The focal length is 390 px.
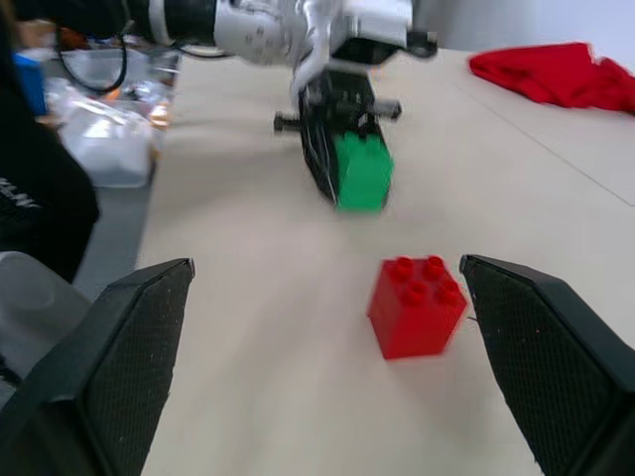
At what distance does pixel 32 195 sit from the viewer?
511 mm

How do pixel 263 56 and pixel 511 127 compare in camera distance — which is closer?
pixel 263 56

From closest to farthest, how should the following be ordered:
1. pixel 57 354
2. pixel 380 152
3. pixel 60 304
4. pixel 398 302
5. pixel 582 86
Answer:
pixel 57 354 → pixel 398 302 → pixel 380 152 → pixel 60 304 → pixel 582 86

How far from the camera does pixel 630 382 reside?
56 mm

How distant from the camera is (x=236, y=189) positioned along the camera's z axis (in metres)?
0.296

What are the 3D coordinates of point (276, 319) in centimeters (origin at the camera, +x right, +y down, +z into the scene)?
(-1.9, 4.3, 20.4)

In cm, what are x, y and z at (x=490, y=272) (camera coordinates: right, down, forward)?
(4.1, 0.8, 9.0)

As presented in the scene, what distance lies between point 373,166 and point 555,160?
0.259 meters

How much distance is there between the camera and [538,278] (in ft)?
0.255

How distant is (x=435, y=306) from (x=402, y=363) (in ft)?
0.124

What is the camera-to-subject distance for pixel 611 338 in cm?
6.3

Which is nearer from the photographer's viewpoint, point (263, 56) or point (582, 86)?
point (263, 56)

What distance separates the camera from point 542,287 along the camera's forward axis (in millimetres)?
74

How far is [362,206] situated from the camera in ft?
0.906

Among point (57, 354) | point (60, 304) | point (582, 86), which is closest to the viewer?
point (57, 354)

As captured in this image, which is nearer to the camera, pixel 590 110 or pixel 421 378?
pixel 421 378

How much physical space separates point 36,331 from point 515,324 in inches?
15.19

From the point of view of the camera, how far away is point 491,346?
8.9 centimetres

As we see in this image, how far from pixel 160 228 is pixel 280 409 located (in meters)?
0.146

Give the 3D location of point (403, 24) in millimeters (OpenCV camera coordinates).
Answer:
(61, -142, 259)

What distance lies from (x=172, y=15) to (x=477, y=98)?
1.372ft

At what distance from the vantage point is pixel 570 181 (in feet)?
1.193

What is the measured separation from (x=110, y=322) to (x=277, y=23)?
0.315m
